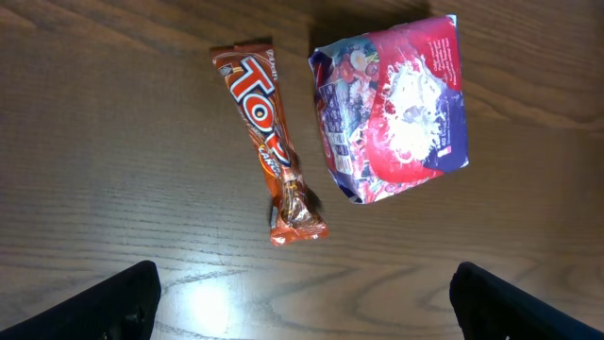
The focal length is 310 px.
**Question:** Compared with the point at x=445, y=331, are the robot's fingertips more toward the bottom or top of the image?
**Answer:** The robot's fingertips are closer to the top edge than the point at x=445, y=331.

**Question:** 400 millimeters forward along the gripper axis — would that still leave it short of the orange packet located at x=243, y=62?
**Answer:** no

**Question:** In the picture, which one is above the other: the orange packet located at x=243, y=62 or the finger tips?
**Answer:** In the picture, the orange packet located at x=243, y=62 is above the finger tips.

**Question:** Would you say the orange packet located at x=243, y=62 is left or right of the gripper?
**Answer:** Left, no doubt.

